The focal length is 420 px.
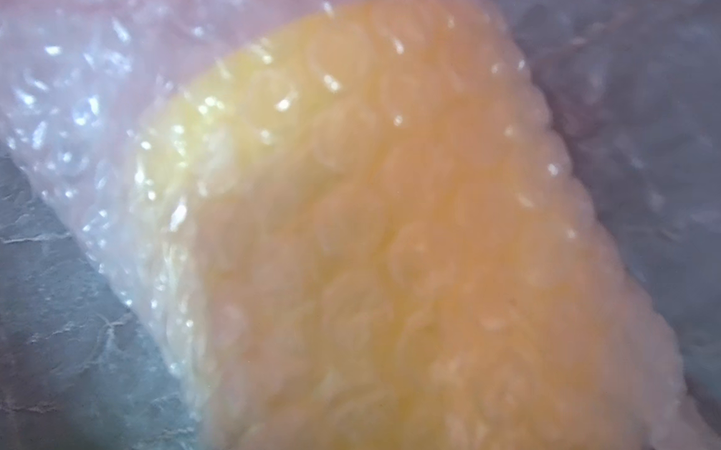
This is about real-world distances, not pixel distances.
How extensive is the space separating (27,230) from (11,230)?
0.45 inches

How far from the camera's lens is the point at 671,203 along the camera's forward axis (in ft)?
0.358

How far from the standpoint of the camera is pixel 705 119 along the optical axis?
0.106m

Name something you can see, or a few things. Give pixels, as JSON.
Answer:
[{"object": "yellow goblet", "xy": [384, 233]}]

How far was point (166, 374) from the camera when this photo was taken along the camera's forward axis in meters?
0.188

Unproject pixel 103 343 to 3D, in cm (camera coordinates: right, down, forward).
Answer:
(-10.8, 4.7, 20.3)

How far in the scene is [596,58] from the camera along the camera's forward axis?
11.9cm

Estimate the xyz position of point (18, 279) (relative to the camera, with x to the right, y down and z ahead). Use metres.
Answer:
(-0.159, 0.023, 0.228)

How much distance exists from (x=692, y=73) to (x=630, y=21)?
0.92 inches

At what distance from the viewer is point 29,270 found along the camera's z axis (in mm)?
225

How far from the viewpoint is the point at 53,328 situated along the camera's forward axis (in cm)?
21.6

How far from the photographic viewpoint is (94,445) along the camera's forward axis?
7.96 inches

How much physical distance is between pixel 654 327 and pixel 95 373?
22.0 cm

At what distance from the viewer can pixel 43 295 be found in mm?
220
